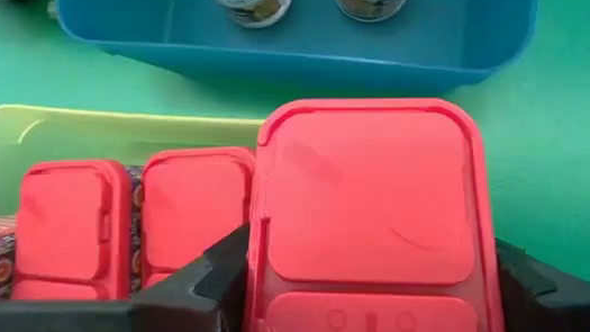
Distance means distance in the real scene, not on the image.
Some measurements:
Please compute the straight-line distance between point (572, 101) and point (50, 23).
About 298 mm, straight-line.
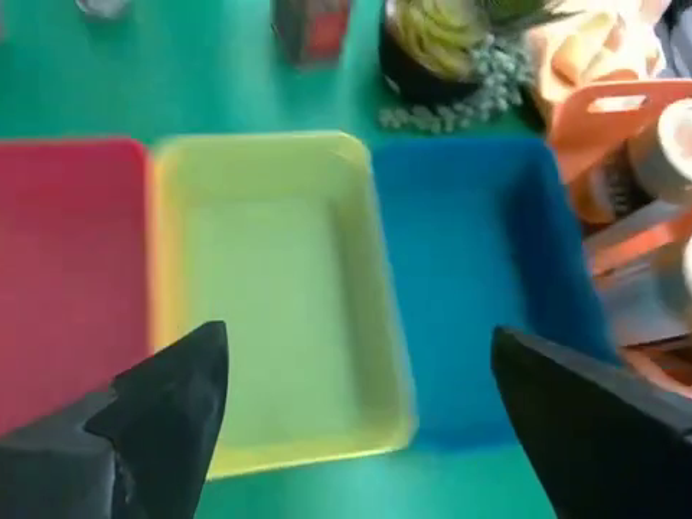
Please compute the straight-line distance between point (278, 193) and point (94, 423).
About 284 mm, straight-line.
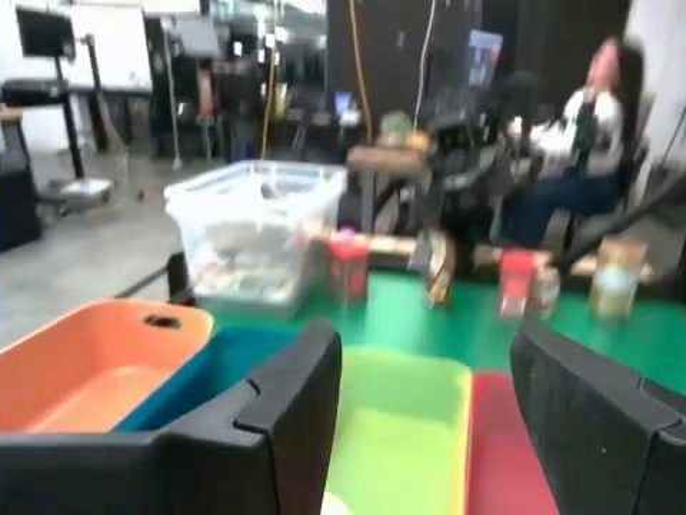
Please compute the straight-line distance between point (143, 332) and point (202, 225).
About 162 mm, straight-line.
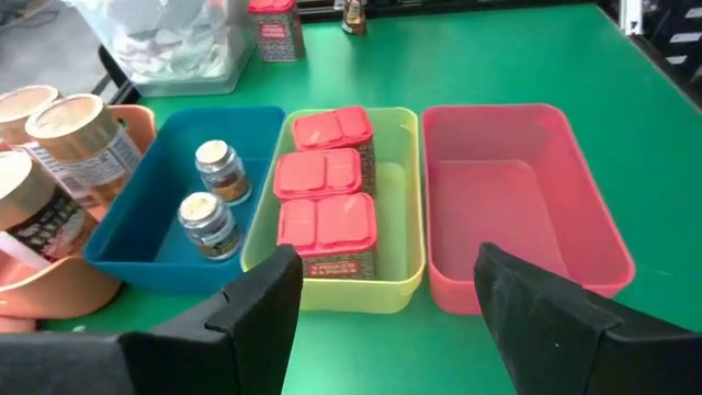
Please compute the straight-line distance between point (302, 377) and point (134, 77).
About 461 mm, straight-line.
